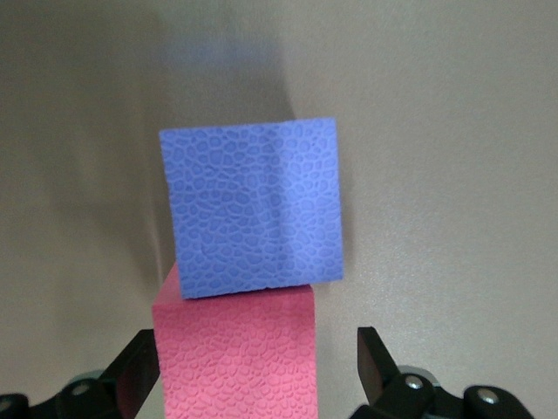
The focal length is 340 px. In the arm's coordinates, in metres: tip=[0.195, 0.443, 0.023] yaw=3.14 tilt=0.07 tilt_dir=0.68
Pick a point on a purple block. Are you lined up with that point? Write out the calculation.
Purple block: at (253, 209)
Where the gripper would land: (258, 333)
Gap right in the image ≈ 0.004 m
Gap up in the image ≈ 0.068 m
Image right, in the arm's axes = (cos(yaw), sin(yaw)) = (cos(3.14), sin(3.14)) = (-1.000, 0.002)
Image up, in the arm's axes = (-sin(yaw), cos(yaw)) = (-0.002, -1.000)
Move = gap right × image right + gap up × image up = 0.004 × (-1.000, 0.002) + 0.068 × (-0.002, -1.000) = (-0.004, -0.068) m
New position = tip + move = (0.195, 0.443) + (-0.004, -0.068) = (0.191, 0.375) m
Distance to move = √((-0.004)² + (-0.068)²) = 0.068 m
Lined up (within 0.02 m)? 0.068 ≥ 0.02, so no
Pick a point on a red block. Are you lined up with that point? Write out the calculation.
Red block: at (235, 358)
Where the gripper would land: (258, 333)
Gap right in the image ≈ -0.004 m
Gap up in the image ≈ 0.013 m, after correcting for the viewing angle (in raw pixels, the point is below the landing spot)
Image right, in the arm's axes = (cos(yaw), sin(yaw)) = (cos(3.14), sin(3.14)) = (-1.000, 0.002)
Image up, in the arm's axes = (-sin(yaw), cos(yaw)) = (-0.002, -1.000)
Move = gap right × image right + gap up × image up = -0.004 × (-1.000, 0.002) + 0.013 × (-0.002, -1.000) = (0.004, -0.013) m
New position = tip + move = (0.195, 0.443) + (0.004, -0.013) = (0.199, 0.430) m
Distance to move = √(0.004² + (-0.013)²) = 0.014 m
Lined up (within 0.02 m)? 0.014 < 0.02, so yes
